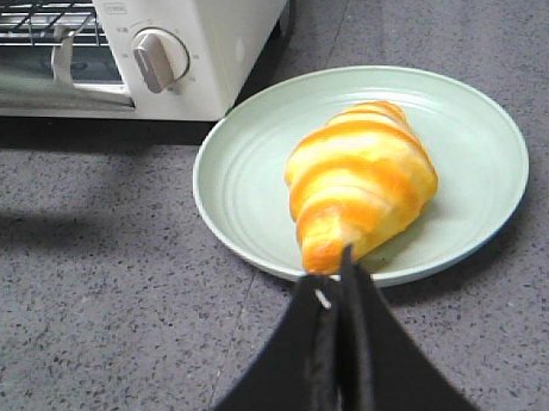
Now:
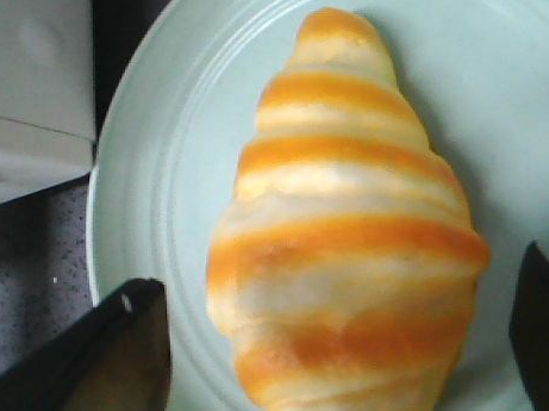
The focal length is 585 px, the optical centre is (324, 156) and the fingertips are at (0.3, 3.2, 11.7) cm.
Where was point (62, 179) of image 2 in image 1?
[209, 117]
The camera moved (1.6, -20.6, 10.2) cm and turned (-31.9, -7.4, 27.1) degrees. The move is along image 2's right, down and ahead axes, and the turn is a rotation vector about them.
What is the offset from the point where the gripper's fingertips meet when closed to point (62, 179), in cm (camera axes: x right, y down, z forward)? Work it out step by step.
Same point in image 1: (209, 117)
Lens distortion: small
Without the rotation = (209, 117) rotated by (31.9, 7.4, -27.1) degrees = (179, -190)
Shift in y = -190 - 179 = -369 px
Pixels from centre = -190 - 156 = -346 px
Depth = (focal length × move down - pixels from centre × move ahead) / shift = (585 × (-20.6) - (-346) × 10.2) / (-369) = (-12051 - (-3529.2)) / (-369) = -8521.8 / (-369) = 23.1 cm
Right of the camera = (x - centre x) × depth / focal length = (62 - 324) × 23.1 / 585 = -10.3 cm
Down from the camera = (y - centre y) × depth / focal length = (179 - 156) × 23.1 / 585 = 0.9 cm
Offset = (right, down, depth) - fingertips = (-10.3, 0.9, 23.1) - (0.3, 3.2, 11.7) = (-10.6, -2.3, 11.4) cm
If I closed now, would that point be between the fingertips? no
